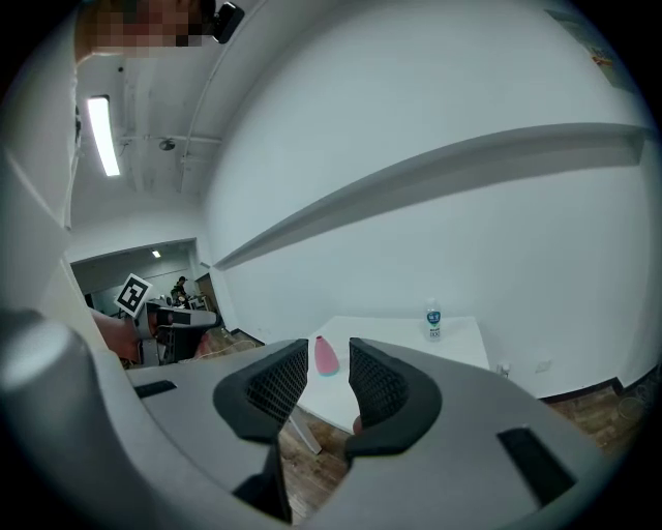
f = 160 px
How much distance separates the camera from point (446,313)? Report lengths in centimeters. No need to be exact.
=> 65
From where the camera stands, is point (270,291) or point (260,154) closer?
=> point (260,154)
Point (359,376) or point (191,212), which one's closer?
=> point (359,376)
